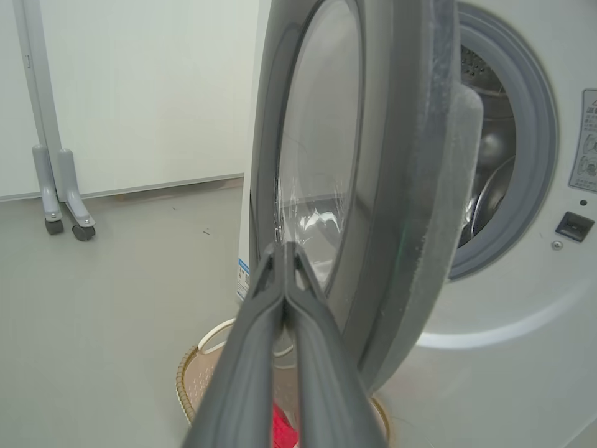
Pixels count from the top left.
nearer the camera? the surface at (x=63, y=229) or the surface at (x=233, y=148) the surface at (x=63, y=229)
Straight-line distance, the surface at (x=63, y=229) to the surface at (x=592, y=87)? 48.1 inches
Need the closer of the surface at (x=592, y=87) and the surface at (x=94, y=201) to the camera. the surface at (x=592, y=87)
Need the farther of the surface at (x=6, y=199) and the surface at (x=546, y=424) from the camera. the surface at (x=6, y=199)
